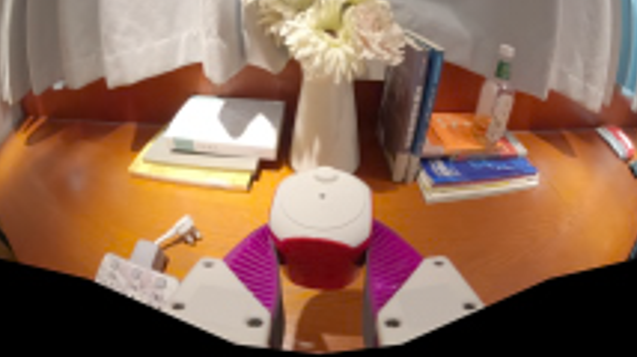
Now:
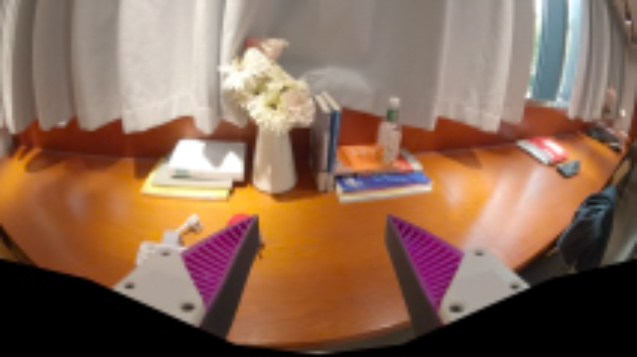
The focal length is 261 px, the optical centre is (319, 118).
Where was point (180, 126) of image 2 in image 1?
[190, 77]
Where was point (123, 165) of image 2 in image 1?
[121, 132]
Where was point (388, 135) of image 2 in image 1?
[494, 100]
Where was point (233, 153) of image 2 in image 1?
[264, 116]
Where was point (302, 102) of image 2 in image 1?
[382, 27]
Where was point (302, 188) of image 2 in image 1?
[366, 177]
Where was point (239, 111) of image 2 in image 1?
[272, 45]
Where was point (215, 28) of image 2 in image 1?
out of view
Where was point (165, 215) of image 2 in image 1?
[152, 209]
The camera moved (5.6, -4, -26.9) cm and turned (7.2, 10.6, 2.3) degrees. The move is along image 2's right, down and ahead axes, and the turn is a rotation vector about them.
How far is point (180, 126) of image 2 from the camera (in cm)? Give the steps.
In image 1: (190, 77)
Lens distortion: too large to triangulate
Depth ≈ 76.7 cm
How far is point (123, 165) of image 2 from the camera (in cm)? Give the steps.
In image 1: (121, 132)
Lens distortion: too large to triangulate
Depth ≈ 72.1 cm
